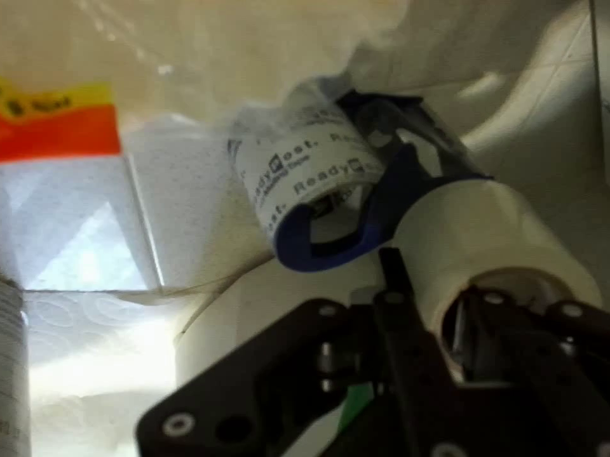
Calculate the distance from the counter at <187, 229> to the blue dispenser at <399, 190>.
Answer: 10.9 centimetres
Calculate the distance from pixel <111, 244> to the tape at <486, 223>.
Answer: 15.7 centimetres
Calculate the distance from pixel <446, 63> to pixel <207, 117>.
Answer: 14.7 centimetres
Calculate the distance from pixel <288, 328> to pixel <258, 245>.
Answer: 14.7 centimetres
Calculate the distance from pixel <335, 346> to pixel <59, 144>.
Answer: 7.4 centimetres
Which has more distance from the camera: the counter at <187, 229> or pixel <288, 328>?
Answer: The counter at <187, 229>, I'd say.
